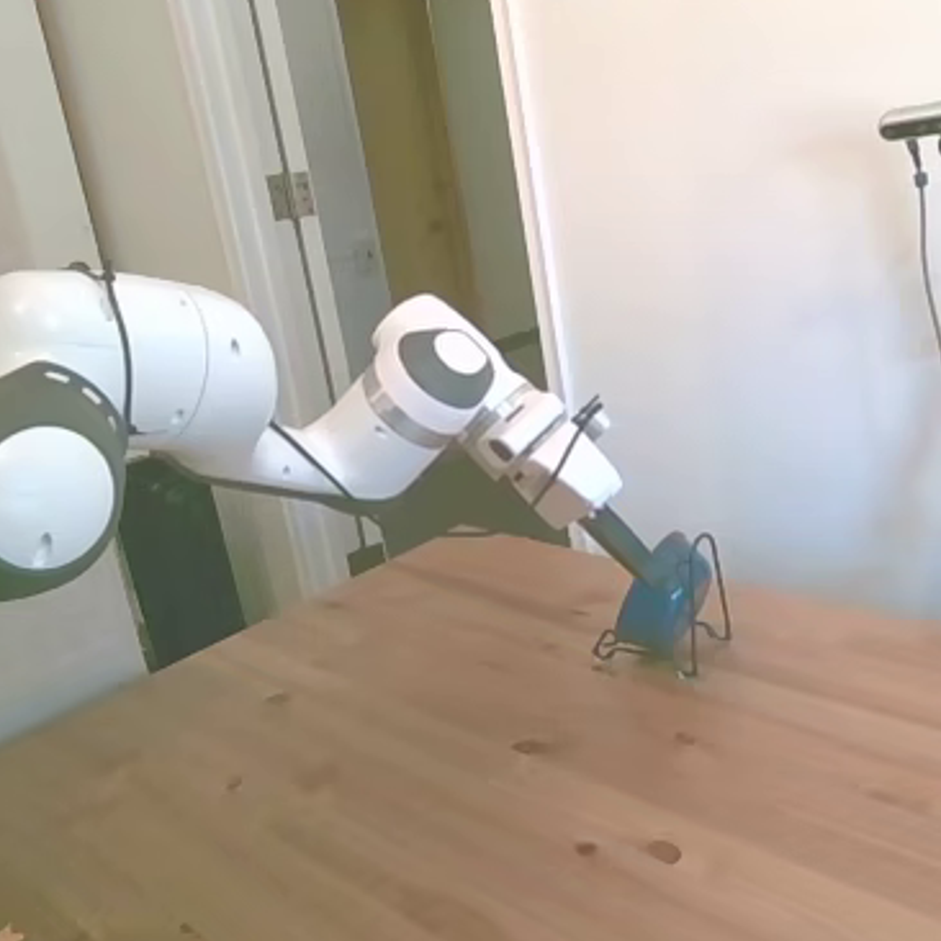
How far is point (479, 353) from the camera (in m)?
0.882
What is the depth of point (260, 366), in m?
0.664
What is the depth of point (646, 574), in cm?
94.5
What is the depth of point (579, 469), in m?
0.859
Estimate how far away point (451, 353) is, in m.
0.849
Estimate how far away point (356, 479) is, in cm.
85.4
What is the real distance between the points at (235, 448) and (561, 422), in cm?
28.3
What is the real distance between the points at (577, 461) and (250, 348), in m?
0.301
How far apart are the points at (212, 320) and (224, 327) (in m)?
0.009
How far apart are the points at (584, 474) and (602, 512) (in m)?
0.085
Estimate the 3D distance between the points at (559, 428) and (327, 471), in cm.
19.7
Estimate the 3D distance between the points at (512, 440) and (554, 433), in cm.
3.6
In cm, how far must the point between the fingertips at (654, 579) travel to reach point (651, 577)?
1.0
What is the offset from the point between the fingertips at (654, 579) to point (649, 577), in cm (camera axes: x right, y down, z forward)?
-0.5, -0.4, -1.0
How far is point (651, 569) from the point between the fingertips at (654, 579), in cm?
1.4
